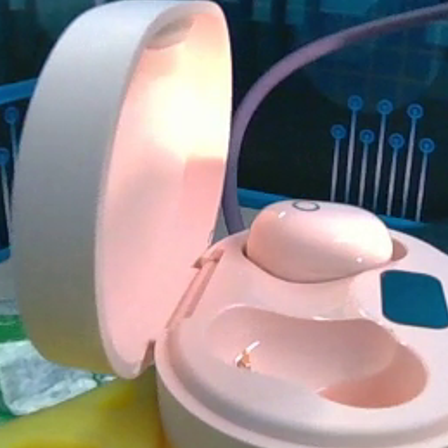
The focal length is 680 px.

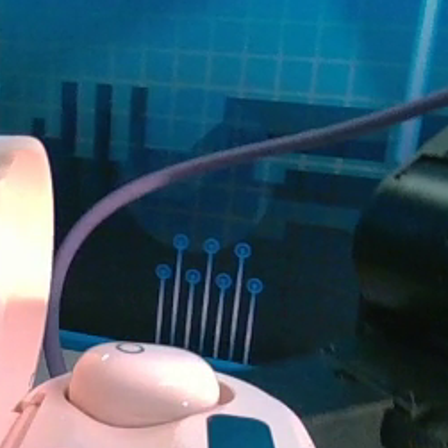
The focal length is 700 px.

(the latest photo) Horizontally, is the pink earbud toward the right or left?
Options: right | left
left
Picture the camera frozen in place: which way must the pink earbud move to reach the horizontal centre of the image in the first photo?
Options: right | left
left
